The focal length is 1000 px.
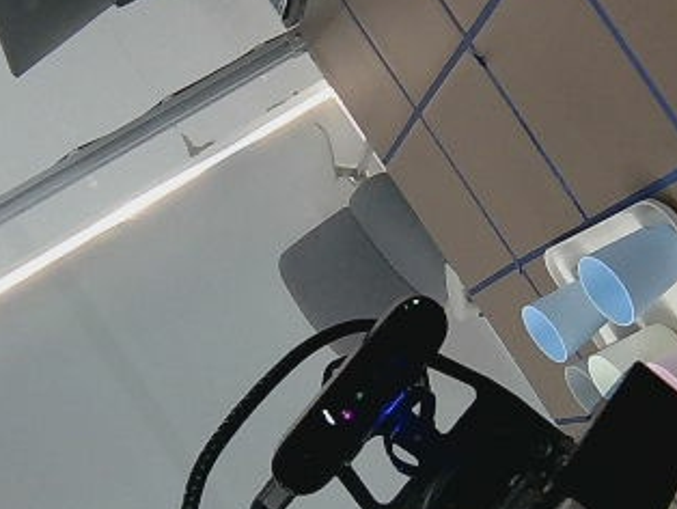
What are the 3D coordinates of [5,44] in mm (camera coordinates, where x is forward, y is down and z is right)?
(1286, -260, -413)

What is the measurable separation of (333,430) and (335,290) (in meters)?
2.058

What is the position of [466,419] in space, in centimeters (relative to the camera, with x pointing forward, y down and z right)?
(36.2, 6.0, 4.7)

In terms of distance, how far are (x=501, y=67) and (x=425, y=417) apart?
736 mm

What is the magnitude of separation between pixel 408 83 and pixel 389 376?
3.139 ft

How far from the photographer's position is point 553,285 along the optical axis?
125.2 cm

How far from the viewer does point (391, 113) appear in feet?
4.610

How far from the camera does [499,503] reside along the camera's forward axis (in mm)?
338

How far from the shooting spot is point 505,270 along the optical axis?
4.442 ft

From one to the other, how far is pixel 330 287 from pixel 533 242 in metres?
1.247

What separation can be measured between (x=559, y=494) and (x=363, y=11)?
109.7cm

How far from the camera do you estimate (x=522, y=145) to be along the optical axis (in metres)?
1.113

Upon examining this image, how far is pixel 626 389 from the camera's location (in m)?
0.288

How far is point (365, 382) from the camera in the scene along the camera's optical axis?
378 millimetres

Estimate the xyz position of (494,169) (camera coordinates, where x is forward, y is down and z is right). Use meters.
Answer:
(1.211, -0.102, 0.188)

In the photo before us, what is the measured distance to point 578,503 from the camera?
0.259 m

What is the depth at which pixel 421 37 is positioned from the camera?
1.190 m
